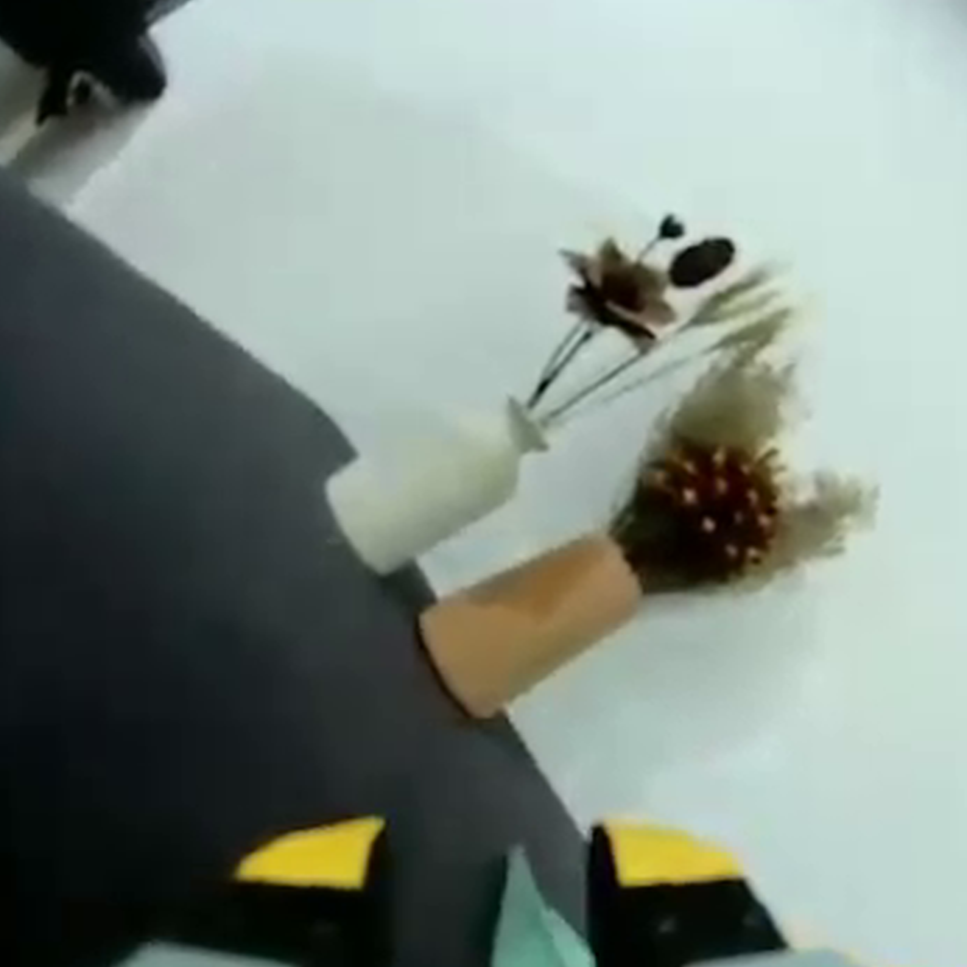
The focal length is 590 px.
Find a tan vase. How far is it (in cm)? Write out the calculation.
Location: (498, 635)
Endpoints: (503, 574), (562, 663)
Span in pixels = sqrt((562 - 503)^2 + (663 - 574)^2) = 107 px
Physical span ≈ 7.0 cm
Distance from the camera = focal length * physical span / span in pixels = 590 * 7.0 / 107 = 38.6 cm
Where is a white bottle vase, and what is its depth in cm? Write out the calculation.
Location: (403, 498)
Endpoints: (416, 439), (468, 525)
Span in pixels = sqrt((468 - 416)^2 + (525 - 439)^2) = 100 px
Physical span ≈ 6.4 cm
Distance from the camera = focal length * physical span / span in pixels = 590 * 6.4 / 100 = 37.8 cm
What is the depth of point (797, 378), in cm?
51.0
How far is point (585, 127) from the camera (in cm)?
53.2
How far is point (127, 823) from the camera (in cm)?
8.7
